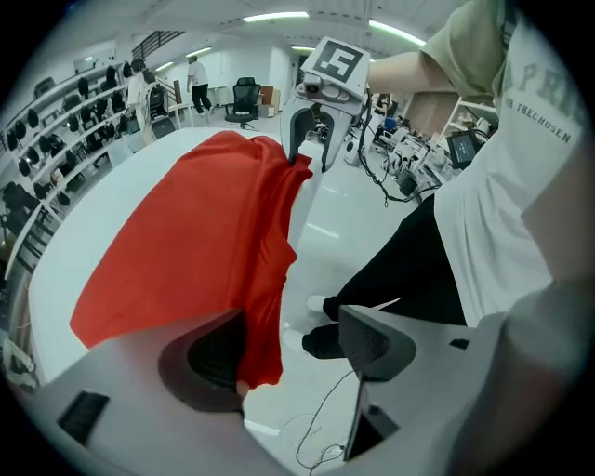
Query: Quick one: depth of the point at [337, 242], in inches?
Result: The point at [337, 242] sits about 48.6 in away.
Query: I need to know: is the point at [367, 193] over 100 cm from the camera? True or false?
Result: true
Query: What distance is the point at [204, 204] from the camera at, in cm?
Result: The camera is 15.7 cm from the point at [204, 204].
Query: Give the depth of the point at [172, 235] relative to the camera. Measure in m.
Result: Roughly 0.138 m from the viewpoint.
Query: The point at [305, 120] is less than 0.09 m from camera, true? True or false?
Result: false
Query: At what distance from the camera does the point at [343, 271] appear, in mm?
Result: Roughly 1076 mm.
